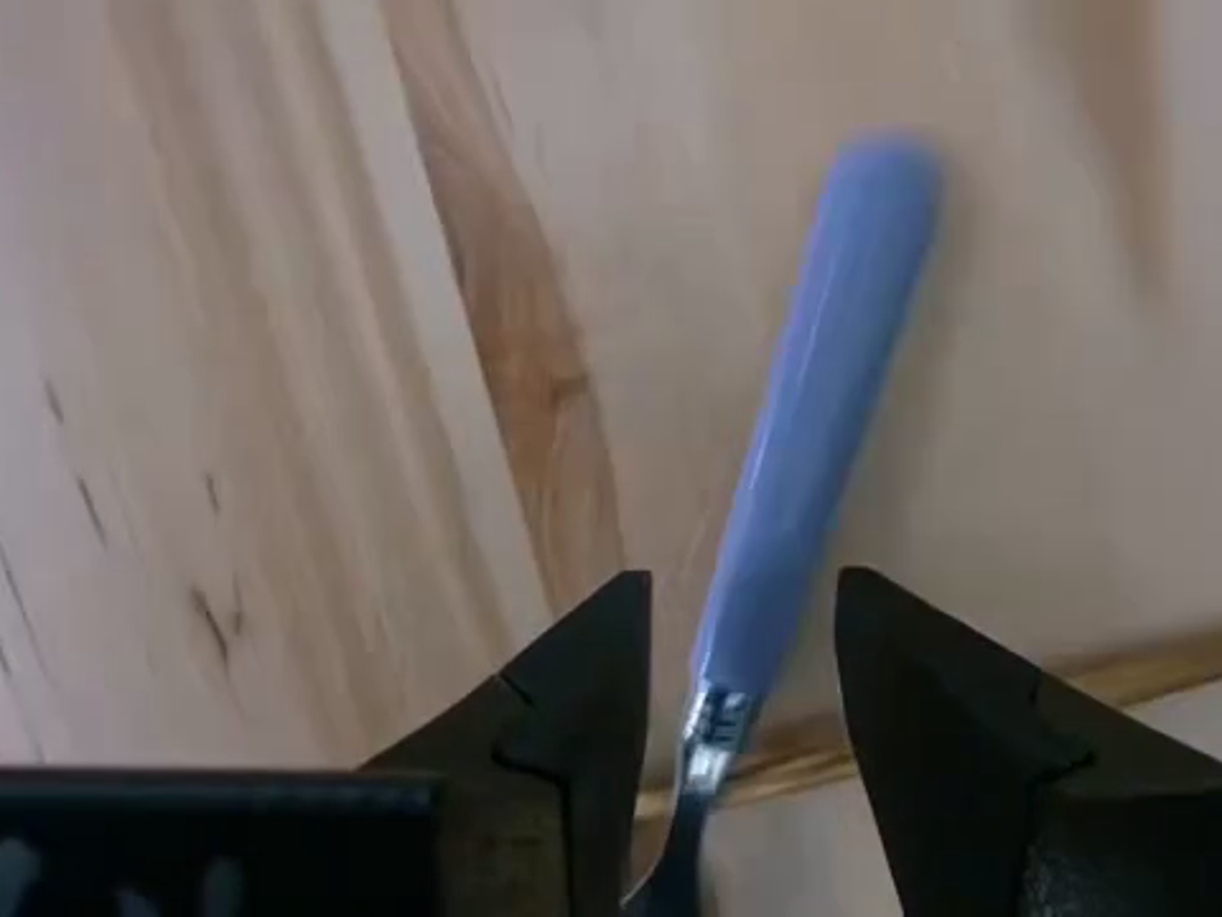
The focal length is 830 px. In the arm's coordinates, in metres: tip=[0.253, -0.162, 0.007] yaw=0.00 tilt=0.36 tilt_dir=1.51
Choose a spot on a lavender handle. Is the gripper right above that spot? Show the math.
Lavender handle: at (882, 192)
Where the gripper would land: (748, 599)
Gap right in the image ≈ 0.020 m
Gap up in the image ≈ 0.059 m
Image right, in the arm's axes = (cos(yaw), sin(yaw)) = (cos(0.00), sin(0.00)) = (1.000, 0.000)
Image up, in the arm's axes = (-sin(yaw), cos(yaw)) = (0.000, 1.000)
Move = gap right * image right + gap up * image up = 0.020 * (1.000, 0.000) + 0.059 * (0.000, 1.000) = (0.020, 0.059) m
Target = tip + move = (0.253, -0.162) + (0.020, 0.059) = (0.273, -0.103) m
Distance to move = sqrt(0.020^2 + 0.059^2) = 0.062 m
Lined up (within 0.02 m)? 0.062 >= 0.02, so no
